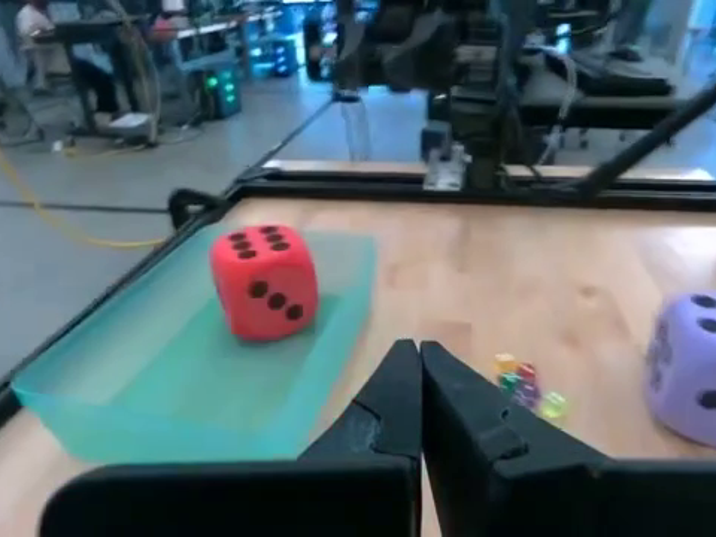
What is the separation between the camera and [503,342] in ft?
1.377

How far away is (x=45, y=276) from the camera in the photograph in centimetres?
224.1

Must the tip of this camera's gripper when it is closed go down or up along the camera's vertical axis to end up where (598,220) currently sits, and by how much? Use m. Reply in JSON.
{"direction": "up", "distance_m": 0.084}

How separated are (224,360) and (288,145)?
3.377 metres

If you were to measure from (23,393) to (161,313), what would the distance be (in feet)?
0.486

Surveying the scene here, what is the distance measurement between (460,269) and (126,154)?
3.948 metres

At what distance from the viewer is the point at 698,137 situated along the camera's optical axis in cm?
327.3

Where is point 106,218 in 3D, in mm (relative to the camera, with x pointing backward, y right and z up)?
(-2794, -1435, 285)

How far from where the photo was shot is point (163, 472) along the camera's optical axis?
0.036 m

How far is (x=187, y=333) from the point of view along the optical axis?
0.453 metres

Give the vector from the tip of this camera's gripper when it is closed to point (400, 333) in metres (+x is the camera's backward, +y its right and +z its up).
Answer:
(-0.328, 0.025, -0.039)

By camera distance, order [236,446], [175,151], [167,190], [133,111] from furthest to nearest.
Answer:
[133,111]
[175,151]
[167,190]
[236,446]

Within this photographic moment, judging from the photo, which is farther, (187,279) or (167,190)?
(167,190)

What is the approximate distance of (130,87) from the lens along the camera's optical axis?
13.673ft

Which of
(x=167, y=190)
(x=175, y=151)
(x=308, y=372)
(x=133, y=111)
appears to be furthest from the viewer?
(x=133, y=111)

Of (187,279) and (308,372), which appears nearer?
(308,372)

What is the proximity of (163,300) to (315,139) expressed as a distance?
339.2cm

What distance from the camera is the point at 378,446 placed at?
6.2 centimetres

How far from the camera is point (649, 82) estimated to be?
3.036 feet

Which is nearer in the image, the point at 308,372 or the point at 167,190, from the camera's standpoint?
the point at 308,372

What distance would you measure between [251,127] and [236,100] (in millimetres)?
574

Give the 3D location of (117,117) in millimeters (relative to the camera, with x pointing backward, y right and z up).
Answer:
(-4231, -2082, 1310)

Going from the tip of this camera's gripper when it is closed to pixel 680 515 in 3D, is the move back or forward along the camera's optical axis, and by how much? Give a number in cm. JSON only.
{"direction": "back", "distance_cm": 7.4}

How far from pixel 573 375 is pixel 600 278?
0.163 meters

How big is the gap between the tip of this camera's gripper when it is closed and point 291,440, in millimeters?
222

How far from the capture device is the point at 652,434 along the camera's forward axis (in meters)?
0.326

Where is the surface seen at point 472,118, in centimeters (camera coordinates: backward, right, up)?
(-64.0, 15.2, 19.9)
